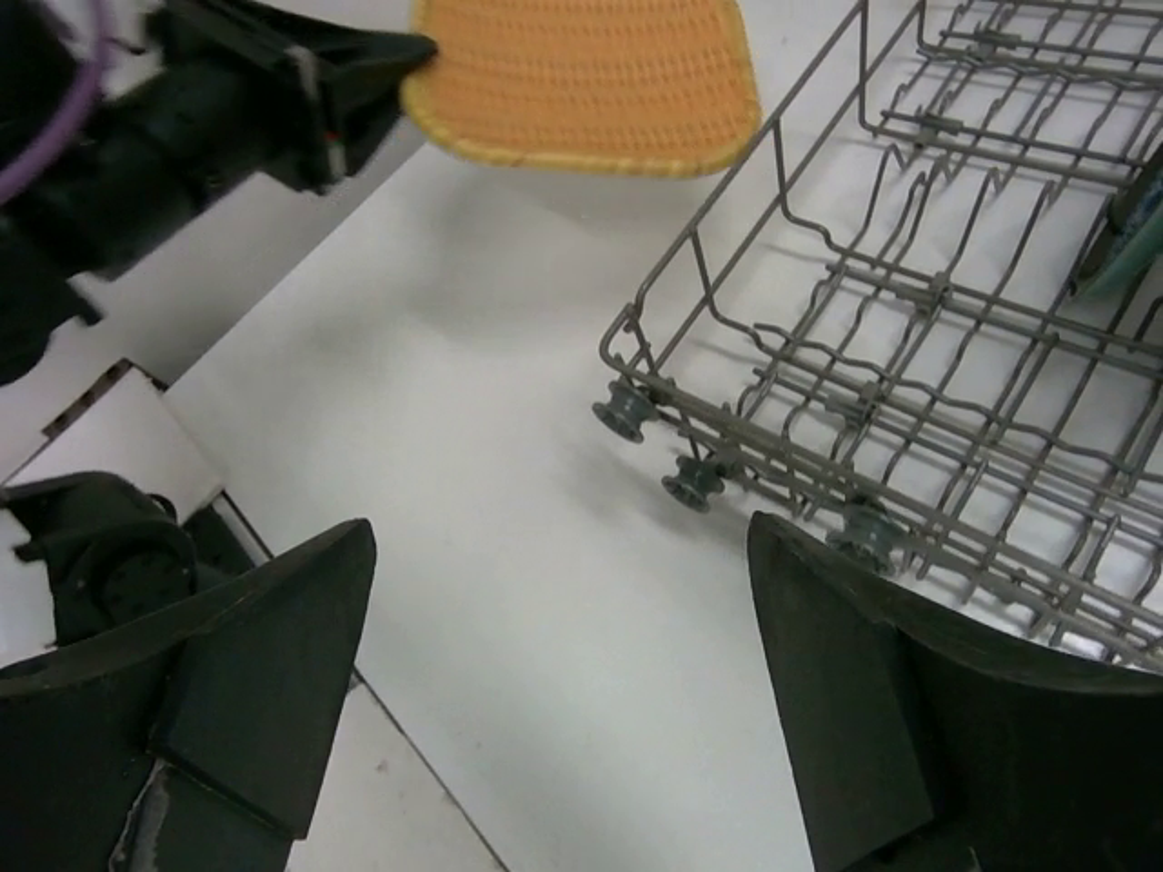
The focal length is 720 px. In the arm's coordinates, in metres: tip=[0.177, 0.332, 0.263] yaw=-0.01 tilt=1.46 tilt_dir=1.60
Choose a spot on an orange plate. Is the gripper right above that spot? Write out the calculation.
Orange plate: pixel (587, 86)
Going straight down, the gripper lands at: (740, 740)
Error right in the picture ≈ -0.023 m
Error up in the picture ≈ 0.321 m
Picture right, in the arm's axes = (cos(yaw), sin(yaw)) = (cos(-0.01), sin(-0.01)) = (1.000, -0.010)
Picture up, in the arm's axes = (-sin(yaw), cos(yaw)) = (0.010, 1.000)
Move = error right × picture right + error up × picture up = -0.023 × (1.000, -0.010) + 0.321 × (0.010, 1.000) = (-0.020, 0.321) m
New position = tip + move = (0.177, 0.332) + (-0.020, 0.321) = (0.157, 0.653) m
Distance to move = √((-0.020)² + 0.321²) = 0.322 m
Lined up (within 0.02 m)? 0.322 ≥ 0.02, so no
